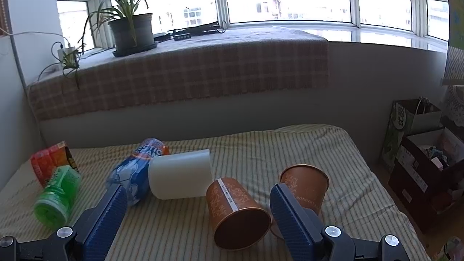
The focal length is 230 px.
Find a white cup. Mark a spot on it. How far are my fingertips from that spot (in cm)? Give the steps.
Where the fingertips would meet: at (200, 188), depth: about 12.9 cm
White cup: at (176, 176), depth: about 31.5 cm
Forward = object depth - fingertip depth = 31.5 - 12.9 = 18.6 cm
Right of the fingertips: about -3.4 cm
Down from the fingertips: about 3.4 cm
Straight-line distance = sqrt(forward^2 + right^2 + down^2) = sqrt(18.6^2 + (-3.4)^2 + 3.4^2) = 19.2 cm
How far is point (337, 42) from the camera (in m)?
0.473
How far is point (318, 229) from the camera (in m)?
0.069
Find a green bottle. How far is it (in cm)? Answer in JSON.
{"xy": [54, 205], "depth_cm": 28.2}
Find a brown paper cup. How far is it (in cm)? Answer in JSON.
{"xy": [238, 220], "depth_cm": 25.7}
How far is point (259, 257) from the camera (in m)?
0.232
